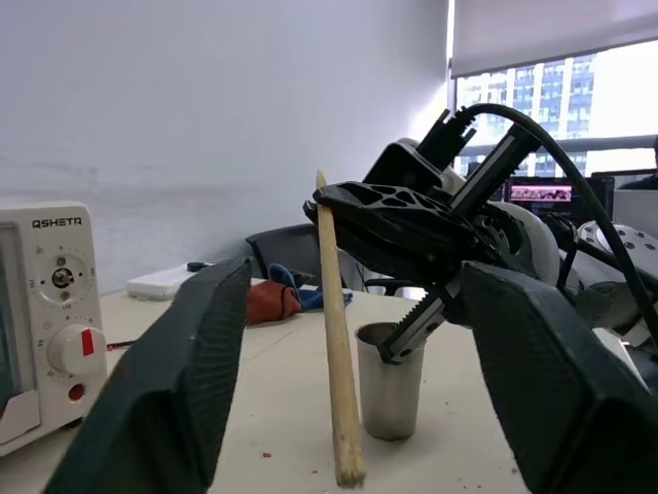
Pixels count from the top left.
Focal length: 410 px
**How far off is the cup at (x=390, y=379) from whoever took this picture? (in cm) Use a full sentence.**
The estimated depth of the cup at (x=390, y=379) from the camera is 30.8 centimetres.

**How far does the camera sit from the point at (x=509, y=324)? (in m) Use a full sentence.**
Measured from the camera, the point at (x=509, y=324) is 0.077 metres away.

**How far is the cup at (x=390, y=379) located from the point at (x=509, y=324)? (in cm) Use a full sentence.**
A string stretched from the cup at (x=390, y=379) to the point at (x=509, y=324) would measure 24.7 centimetres.

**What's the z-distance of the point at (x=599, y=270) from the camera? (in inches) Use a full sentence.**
The camera sees the point at (x=599, y=270) at a depth of 9.2 inches.

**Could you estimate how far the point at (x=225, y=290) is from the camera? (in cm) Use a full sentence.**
The camera sees the point at (x=225, y=290) at a depth of 8.1 centimetres.

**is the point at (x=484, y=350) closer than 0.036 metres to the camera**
No

